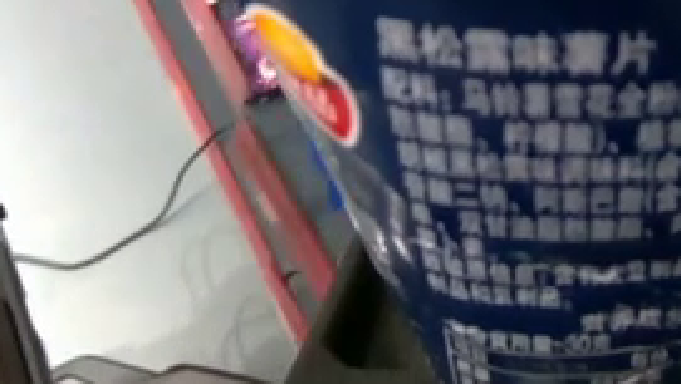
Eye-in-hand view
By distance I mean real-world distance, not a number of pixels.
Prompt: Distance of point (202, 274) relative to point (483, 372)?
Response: 1069 millimeters

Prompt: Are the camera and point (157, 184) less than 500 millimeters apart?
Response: no

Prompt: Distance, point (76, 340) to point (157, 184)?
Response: 219 millimeters

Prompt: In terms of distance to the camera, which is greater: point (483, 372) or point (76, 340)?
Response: point (76, 340)

